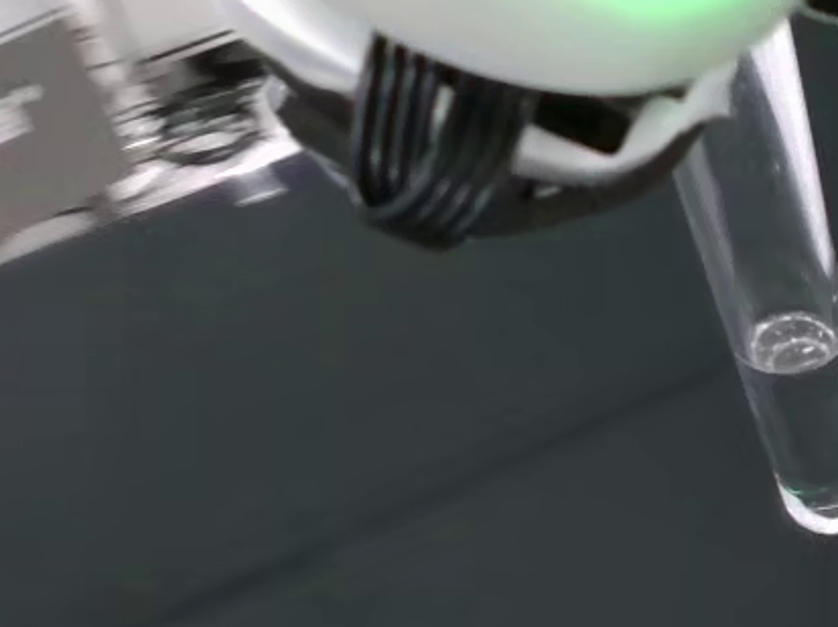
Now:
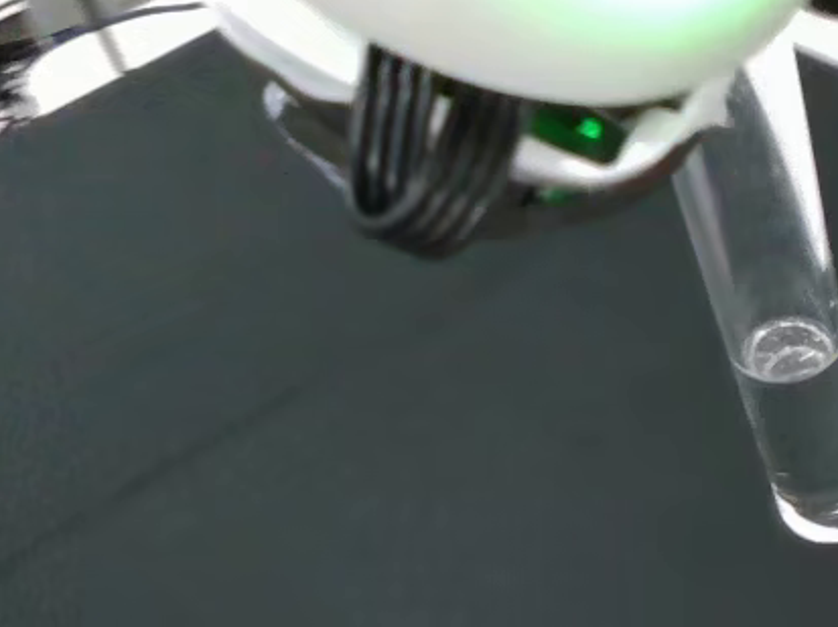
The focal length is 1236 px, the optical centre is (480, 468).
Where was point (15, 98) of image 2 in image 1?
[246, 113]
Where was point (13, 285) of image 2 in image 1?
[316, 289]
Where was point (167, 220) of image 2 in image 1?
[464, 244]
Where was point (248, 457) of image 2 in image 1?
[541, 481]
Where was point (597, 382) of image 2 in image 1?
out of view
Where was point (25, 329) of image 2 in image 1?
[327, 332]
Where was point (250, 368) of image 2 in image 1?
[544, 395]
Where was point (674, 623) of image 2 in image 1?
out of view
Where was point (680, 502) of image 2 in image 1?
out of view
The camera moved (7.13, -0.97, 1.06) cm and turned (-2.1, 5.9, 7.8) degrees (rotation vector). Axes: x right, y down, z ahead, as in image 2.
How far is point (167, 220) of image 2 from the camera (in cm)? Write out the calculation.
In image 1: (464, 244)
Lens distortion: small
With the camera's turn undone = (464, 244) rotated by (2.1, -5.9, -7.8) degrees = (302, 208)
Shift in x = 302 − 167 = 135 px
Pixels from centre = 302 − 480 = -178 px
Depth = (focal length × move right − pixels from centre × move ahead) ÷ shift = (1236 × 7.13 − (-178) × 1.06) ÷ 135 = (8812.68 − (-188.68)) ÷ 135 = 9001.36 ÷ 135 = 66.7 cm
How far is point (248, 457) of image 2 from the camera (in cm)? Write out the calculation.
In image 1: (541, 481)
Lens distortion: small
With the camera's turn undone = (541, 481) rotated by (2.1, -5.9, -7.8) degrees = (412, 436)
Shift in x = 412 − 248 = 164 px
Pixels from centre = 412 − 480 = -68 px
Depth = (focal length × move right − pixels from centre × move ahead) ÷ shift = (1236 × 7.13 − (-68) × 1.06) ÷ 164 = (8812.68 − (-72.08)) ÷ 164 = 8884.76 ÷ 164 = 54.2 cm
